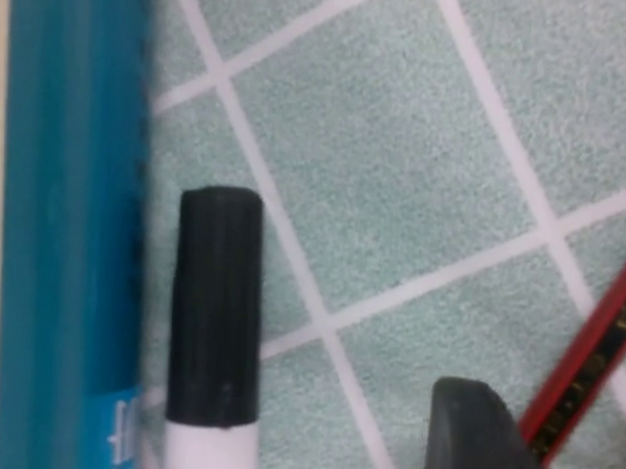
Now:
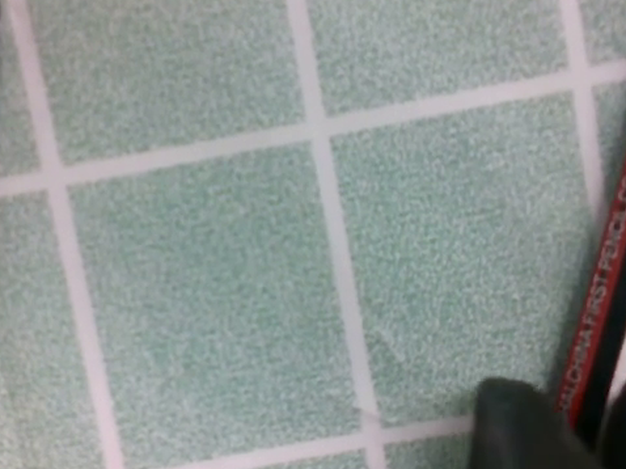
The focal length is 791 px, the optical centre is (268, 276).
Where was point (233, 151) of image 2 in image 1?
[479, 269]
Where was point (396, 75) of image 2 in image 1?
[619, 166]
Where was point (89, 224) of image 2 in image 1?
[365, 359]
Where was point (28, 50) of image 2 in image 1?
[286, 226]
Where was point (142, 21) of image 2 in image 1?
[375, 179]
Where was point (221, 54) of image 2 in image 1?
[450, 188]
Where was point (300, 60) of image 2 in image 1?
[523, 176]
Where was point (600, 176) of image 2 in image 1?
out of view
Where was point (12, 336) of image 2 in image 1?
[319, 468]
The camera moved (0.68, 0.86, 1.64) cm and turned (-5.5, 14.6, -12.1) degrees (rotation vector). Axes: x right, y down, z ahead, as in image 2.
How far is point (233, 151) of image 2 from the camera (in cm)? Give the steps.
Match in image 1: (479, 269)
Lens distortion: small
Without the rotation = (479, 269) rotated by (5.5, -14.6, 12.1) degrees = (279, 217)
Shift in y = 217 - 151 = 66 px
Pixels from centre = 217 - 276 = -59 px
Depth = (focal length · move down - pixels from centre · move ahead) / shift = (791 · 0.86 - (-59) · 1.64) / 66 = (680.26 - (-96.76)) / 66 = 777.02 / 66 = 11.8 cm
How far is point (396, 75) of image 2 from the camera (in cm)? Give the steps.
Match in image 1: (619, 166)
Lens distortion: small
Without the rotation = (619, 166) rotated by (5.5, -14.6, 12.1) degrees = (424, 151)
Shift in y = 151 - 75 = 76 px
Pixels from centre = 151 - 276 = -125 px
Depth = (focal length · move down - pixels from centre · move ahead) / shift = (791 · 0.86 - (-125) · 1.64) / 76 = (680.26 - (-205)) / 76 = 885.26 / 76 = 11.6 cm
